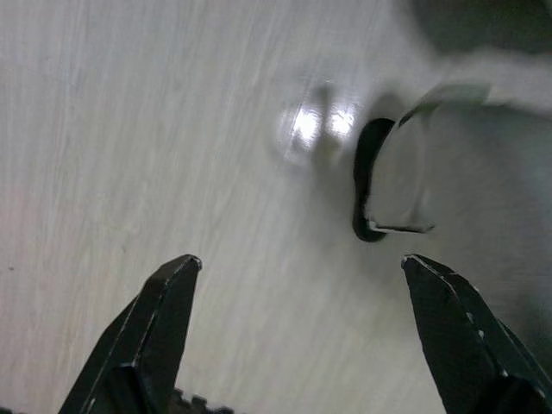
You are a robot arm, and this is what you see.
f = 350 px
measured depth of the floor @ (129, 129) (inches):
23.8
